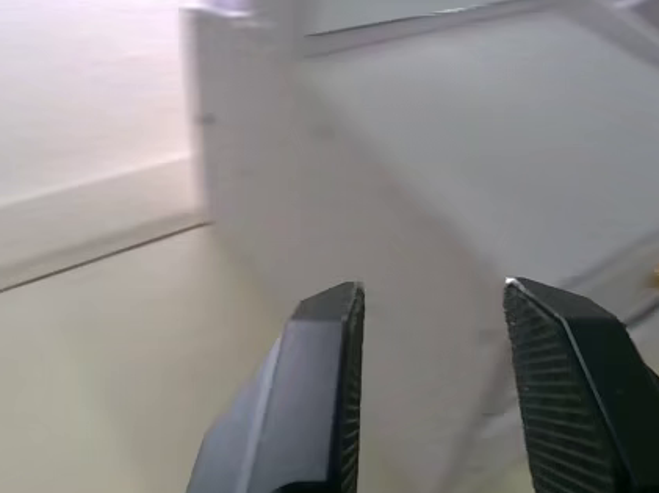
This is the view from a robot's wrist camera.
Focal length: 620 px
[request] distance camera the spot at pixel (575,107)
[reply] Looks like 21.1 centimetres.
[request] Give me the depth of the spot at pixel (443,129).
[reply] It's roughly 19.2 centimetres from the lens.
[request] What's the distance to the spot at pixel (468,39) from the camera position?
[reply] Roughly 23.6 centimetres from the viewpoint.
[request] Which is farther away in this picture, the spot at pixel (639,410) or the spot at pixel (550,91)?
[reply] The spot at pixel (550,91) is farther.
